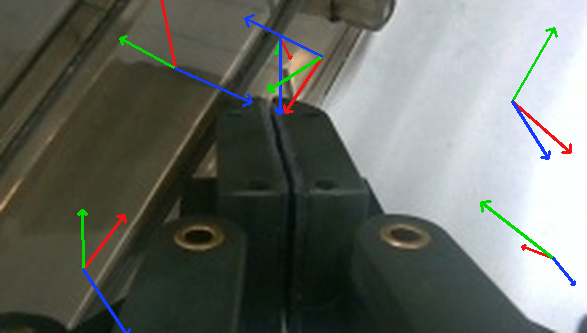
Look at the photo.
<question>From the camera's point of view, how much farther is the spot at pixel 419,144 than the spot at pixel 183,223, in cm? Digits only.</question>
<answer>5.6</answer>
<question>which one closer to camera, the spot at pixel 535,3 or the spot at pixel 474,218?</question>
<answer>spot at pixel 474,218</answer>
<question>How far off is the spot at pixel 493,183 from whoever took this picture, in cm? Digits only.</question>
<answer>12.2</answer>
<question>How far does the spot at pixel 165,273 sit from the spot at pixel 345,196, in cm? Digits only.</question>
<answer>2.5</answer>
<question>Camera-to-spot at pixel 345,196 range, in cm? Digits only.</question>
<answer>7.4</answer>
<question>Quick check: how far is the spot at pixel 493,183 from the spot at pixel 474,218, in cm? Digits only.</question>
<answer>0.9</answer>
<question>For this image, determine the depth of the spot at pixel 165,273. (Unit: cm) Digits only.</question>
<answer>6.3</answer>
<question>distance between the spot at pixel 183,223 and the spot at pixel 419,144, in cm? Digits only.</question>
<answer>7.0</answer>
